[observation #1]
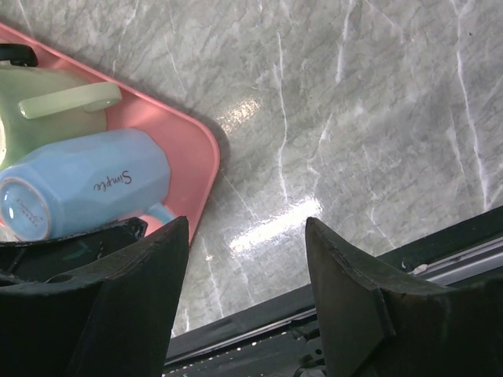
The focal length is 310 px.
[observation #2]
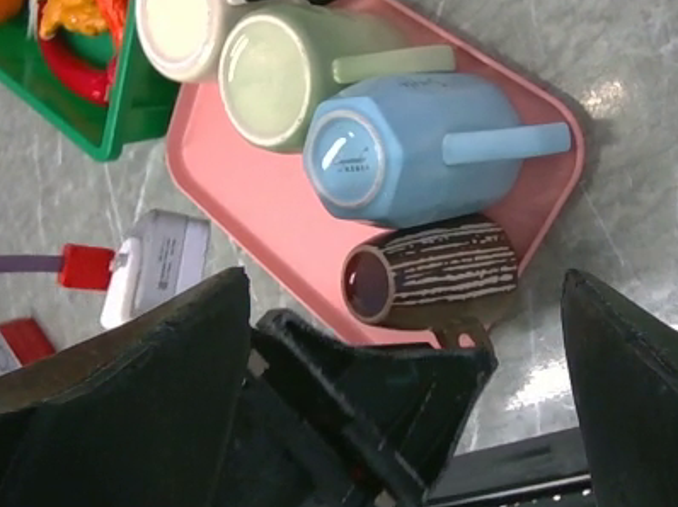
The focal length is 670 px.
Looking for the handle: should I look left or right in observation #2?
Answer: Right
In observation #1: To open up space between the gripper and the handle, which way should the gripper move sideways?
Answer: Right
